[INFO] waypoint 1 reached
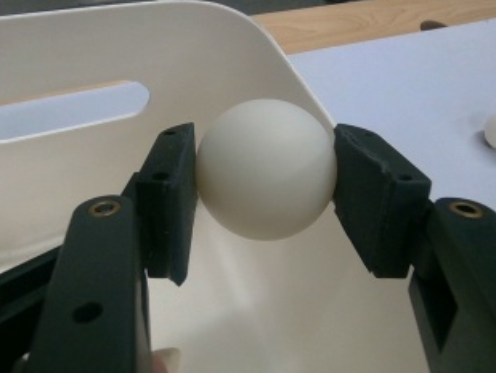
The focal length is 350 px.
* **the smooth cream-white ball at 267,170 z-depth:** 3.9 in
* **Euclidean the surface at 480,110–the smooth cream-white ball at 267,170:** 14.3 in
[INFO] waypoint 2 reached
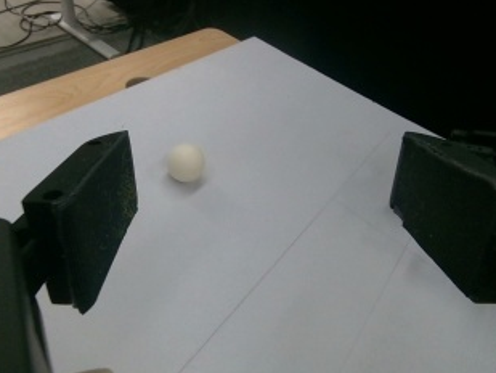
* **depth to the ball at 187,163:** 13.7 in
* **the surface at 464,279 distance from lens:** 3.2 in
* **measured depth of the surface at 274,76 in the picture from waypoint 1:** 5.5 in
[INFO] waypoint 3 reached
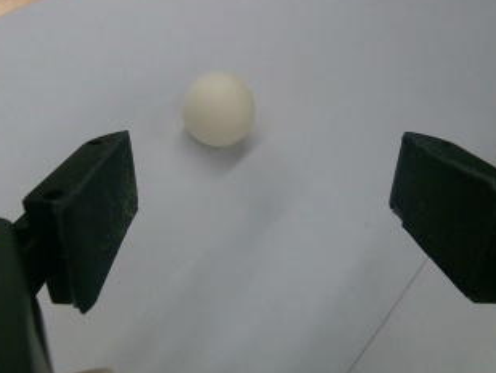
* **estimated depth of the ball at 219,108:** 6.9 in
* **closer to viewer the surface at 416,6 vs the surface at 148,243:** The surface at 148,243
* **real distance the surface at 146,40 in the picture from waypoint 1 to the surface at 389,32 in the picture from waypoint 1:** 15.8 in
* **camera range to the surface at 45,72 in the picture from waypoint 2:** 62.8 in
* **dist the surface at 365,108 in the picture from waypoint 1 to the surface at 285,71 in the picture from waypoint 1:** 9.1 in
